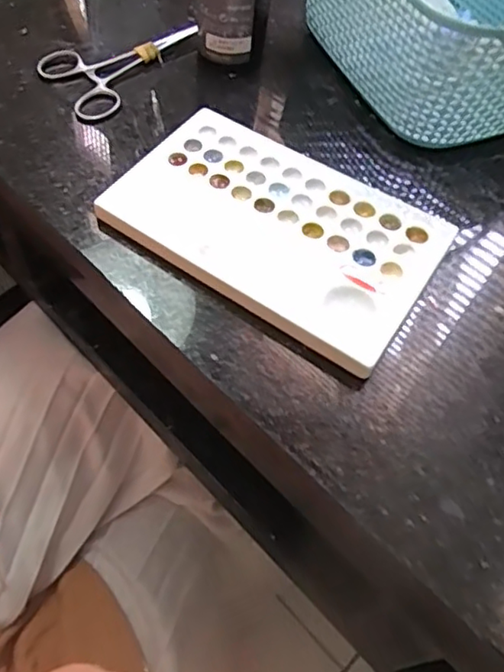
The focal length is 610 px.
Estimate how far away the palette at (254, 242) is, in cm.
30.6
